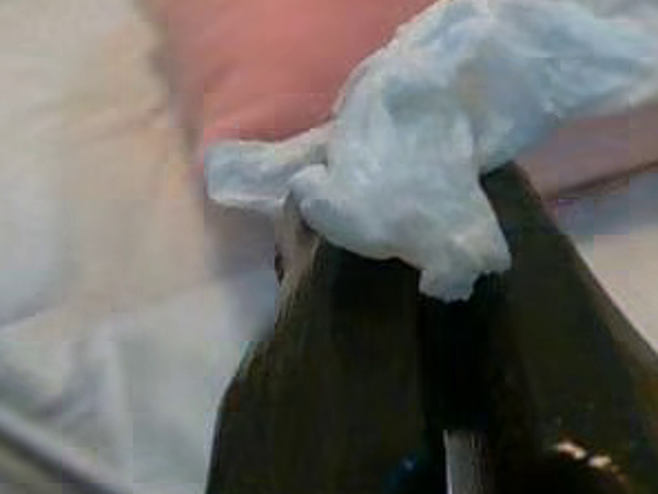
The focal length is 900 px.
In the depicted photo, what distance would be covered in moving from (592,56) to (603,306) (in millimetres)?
26

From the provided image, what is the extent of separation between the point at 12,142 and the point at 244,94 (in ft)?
0.66

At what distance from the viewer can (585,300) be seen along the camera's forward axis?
65 mm

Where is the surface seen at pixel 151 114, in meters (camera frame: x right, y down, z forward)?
(-0.093, -0.069, 0.470)

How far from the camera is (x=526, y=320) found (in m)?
0.06

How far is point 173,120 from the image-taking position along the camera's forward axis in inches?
18.18

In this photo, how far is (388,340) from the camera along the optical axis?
0.06 meters

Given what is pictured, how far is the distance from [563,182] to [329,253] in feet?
1.03

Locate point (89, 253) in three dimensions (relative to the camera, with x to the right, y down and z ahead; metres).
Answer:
(-0.104, 0.003, 0.397)

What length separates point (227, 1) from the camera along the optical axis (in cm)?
33.7

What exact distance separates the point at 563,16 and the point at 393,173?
0.078ft

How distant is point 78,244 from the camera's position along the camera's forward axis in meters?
0.40

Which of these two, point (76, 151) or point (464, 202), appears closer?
point (464, 202)

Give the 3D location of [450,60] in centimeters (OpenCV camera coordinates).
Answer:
(1.0, -1.5, 7.3)

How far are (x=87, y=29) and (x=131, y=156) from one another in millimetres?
153

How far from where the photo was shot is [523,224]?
2.79 inches

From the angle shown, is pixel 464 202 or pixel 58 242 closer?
pixel 464 202

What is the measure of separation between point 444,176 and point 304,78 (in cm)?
24.1

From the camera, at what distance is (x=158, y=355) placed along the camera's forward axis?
1.185 ft

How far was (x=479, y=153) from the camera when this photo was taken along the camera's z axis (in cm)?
7.4
